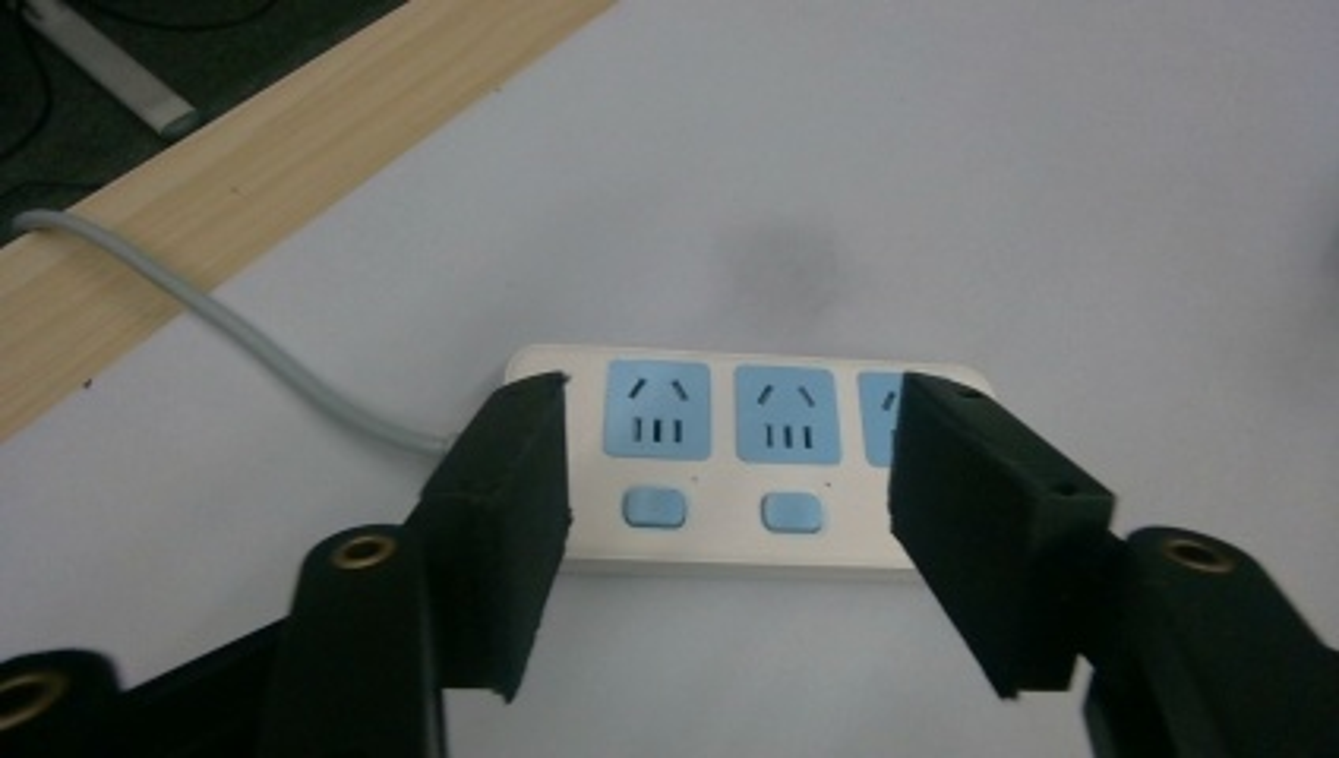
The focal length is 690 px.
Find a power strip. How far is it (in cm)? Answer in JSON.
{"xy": [731, 446], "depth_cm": 21.8}
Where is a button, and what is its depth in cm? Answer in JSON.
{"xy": [652, 503], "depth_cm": 20.7}
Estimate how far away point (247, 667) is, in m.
0.064
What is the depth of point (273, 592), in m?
0.217
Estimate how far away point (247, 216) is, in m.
0.297
